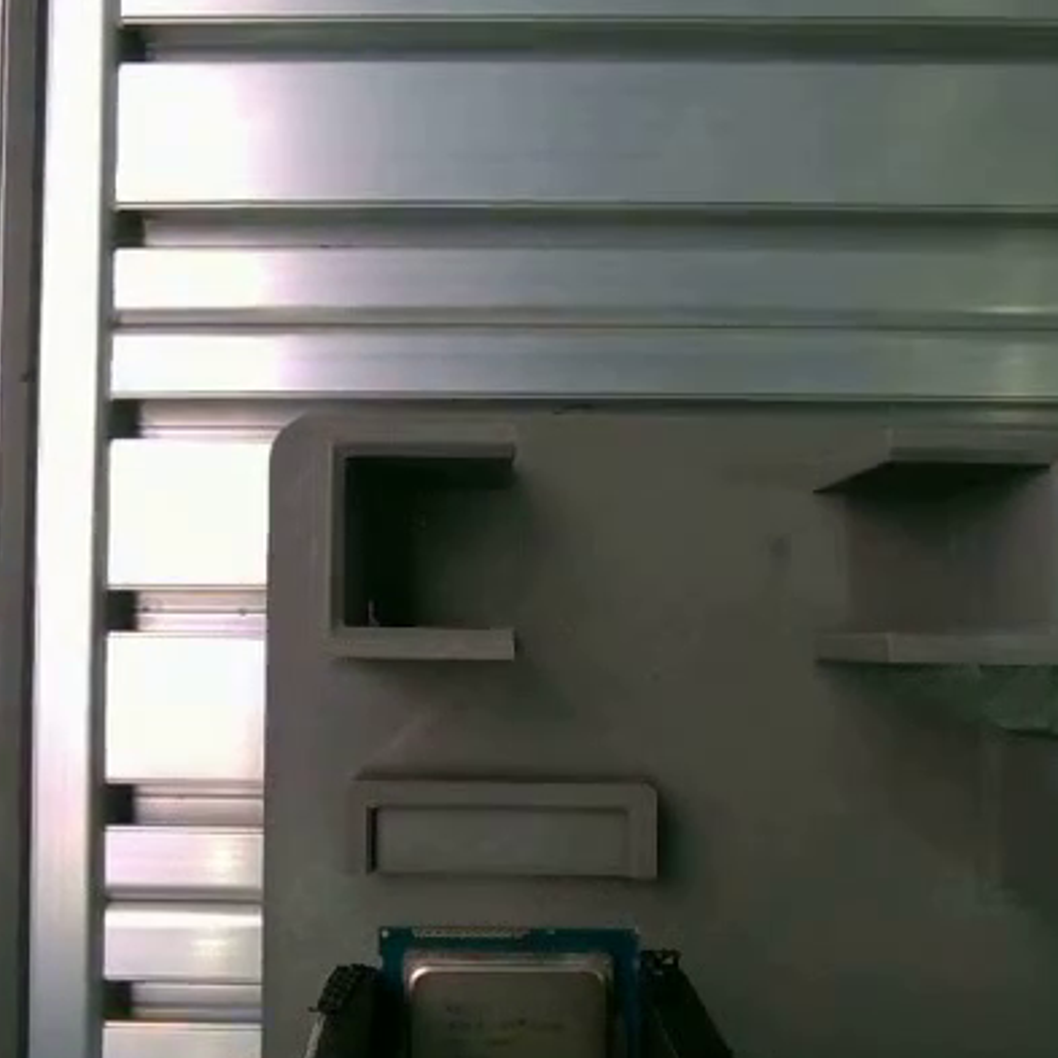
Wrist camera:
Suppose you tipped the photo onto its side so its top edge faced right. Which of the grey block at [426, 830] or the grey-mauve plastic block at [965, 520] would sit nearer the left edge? the grey block
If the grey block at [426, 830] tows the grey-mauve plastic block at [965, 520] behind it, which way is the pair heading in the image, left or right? left
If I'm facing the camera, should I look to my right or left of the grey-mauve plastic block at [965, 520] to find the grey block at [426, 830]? right
